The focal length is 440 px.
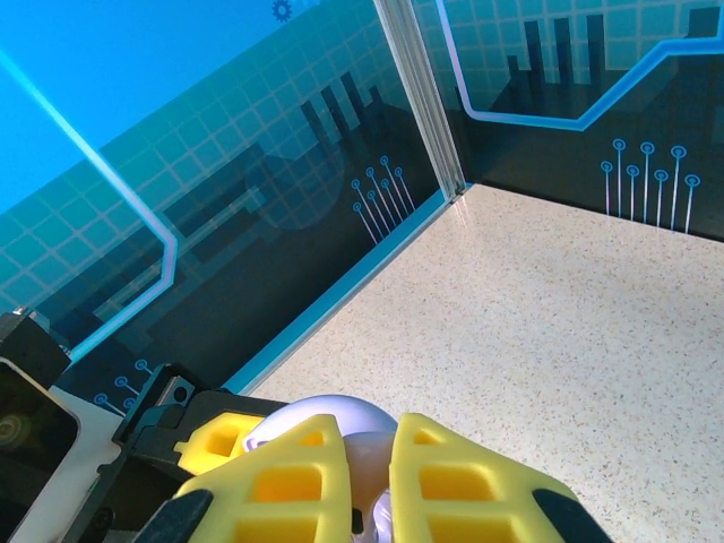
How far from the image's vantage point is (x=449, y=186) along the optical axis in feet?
3.018

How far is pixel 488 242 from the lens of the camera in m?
0.751

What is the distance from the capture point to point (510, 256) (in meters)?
0.708

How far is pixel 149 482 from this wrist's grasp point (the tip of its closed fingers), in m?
0.094

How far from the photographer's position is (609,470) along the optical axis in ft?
1.469

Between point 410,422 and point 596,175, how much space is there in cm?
69.4

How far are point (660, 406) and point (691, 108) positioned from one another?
0.341 metres

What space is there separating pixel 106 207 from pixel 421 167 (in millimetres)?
562

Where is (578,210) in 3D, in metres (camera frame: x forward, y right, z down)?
(0.718, 0.350, -0.106)

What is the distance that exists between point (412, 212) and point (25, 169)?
637 mm

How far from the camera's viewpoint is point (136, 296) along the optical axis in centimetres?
64.3

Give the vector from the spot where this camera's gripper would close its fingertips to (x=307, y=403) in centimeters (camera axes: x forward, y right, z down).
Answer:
(2.1, -1.6, -0.2)

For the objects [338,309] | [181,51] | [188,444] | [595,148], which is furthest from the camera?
[338,309]

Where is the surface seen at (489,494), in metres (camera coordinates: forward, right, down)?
(0.068, 0.019, 0.034)

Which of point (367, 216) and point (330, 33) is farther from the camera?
point (367, 216)

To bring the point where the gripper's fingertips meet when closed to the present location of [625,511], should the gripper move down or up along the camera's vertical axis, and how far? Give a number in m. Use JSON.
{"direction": "down", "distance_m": 0.191}

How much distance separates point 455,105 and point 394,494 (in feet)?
2.677

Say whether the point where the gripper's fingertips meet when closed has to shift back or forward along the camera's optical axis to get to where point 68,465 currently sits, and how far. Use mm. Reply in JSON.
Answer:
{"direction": "forward", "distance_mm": 40}

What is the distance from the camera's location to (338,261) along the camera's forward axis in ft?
2.769

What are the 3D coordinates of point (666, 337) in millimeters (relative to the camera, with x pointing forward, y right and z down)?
(518, 359, 73)

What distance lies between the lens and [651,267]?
1.942 feet

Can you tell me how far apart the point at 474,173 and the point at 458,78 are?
196mm

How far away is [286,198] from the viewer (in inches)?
28.86

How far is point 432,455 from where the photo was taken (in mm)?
72

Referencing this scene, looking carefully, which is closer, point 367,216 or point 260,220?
point 260,220

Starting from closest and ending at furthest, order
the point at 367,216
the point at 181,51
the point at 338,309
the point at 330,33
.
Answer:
the point at 181,51 < the point at 330,33 < the point at 338,309 < the point at 367,216

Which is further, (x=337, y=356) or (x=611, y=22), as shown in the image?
(x=337, y=356)
